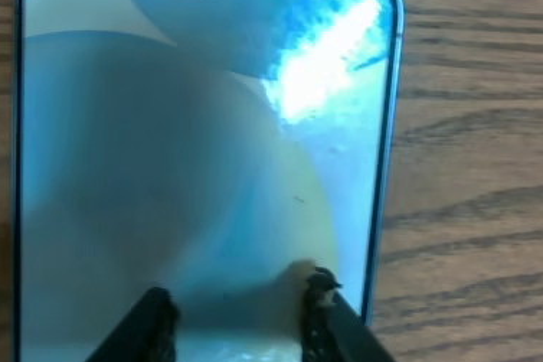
Along the gripper's axis, how far is the phone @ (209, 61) ahead of the jaws? Answer in a sentence.
In the gripper's forward direction, the gap from the tips to the phone measures 0.02 m.
Distance and direction, both horizontal and vertical, from the gripper's aim to the phone? Answer in a sentence.
The sideways and vertical offset from the gripper's axis to the phone is 0.00 m to the left and 0.05 m up.
